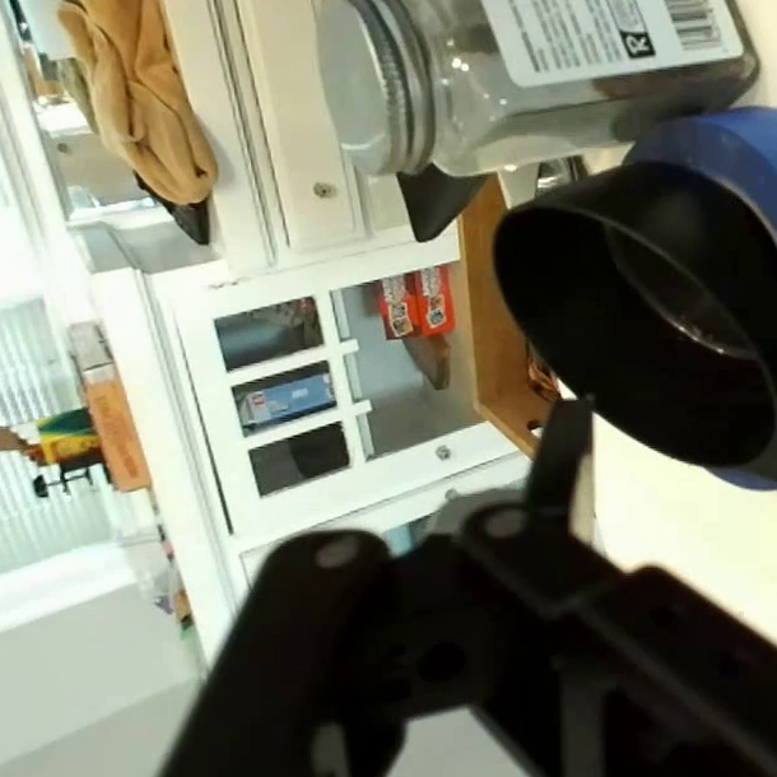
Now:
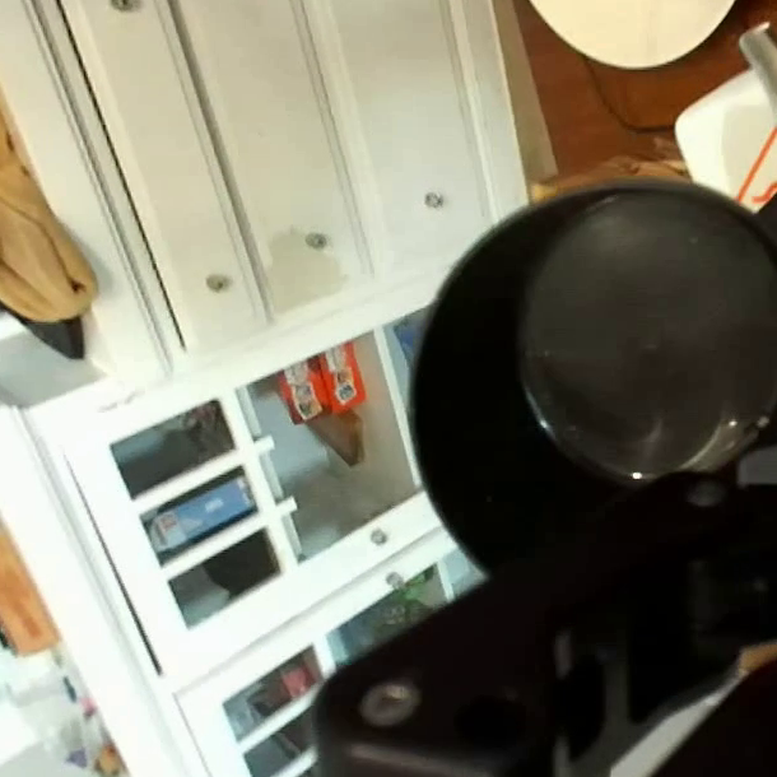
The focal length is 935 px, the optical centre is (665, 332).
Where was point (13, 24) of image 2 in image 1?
out of view
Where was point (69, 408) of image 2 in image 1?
[184, 280]
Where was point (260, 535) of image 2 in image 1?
[335, 428]
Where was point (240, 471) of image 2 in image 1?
[325, 367]
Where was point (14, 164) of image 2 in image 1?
[167, 63]
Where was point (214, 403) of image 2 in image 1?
[310, 300]
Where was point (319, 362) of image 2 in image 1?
[414, 284]
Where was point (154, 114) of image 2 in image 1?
[287, 32]
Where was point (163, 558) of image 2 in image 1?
[247, 430]
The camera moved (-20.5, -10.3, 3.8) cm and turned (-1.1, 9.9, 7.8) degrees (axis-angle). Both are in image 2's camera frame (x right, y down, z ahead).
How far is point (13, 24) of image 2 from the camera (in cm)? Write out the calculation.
Same point in image 1: out of view, so can't triangulate
Estimated depth ≈ 126.6 cm
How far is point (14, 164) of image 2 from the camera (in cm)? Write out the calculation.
Same point in image 1: (167, 63)
Lens distortion: small
Without the rotation = (167, 63) rotated by (1.1, -9.9, -7.8) degrees = (-107, 100)
Shift in x = -107 - 14 = -121 px
Pixels from centre = -107 - 665 = -772 px
Depth = (focal length * move right - pixels from centre * move ahead) / shift = (935 * (-20.5) - (-772) * 3.8) / (-121) = (-19167.5 - (-2933.6)) / (-121) = -16233.9 / (-121) = 134.2 cm
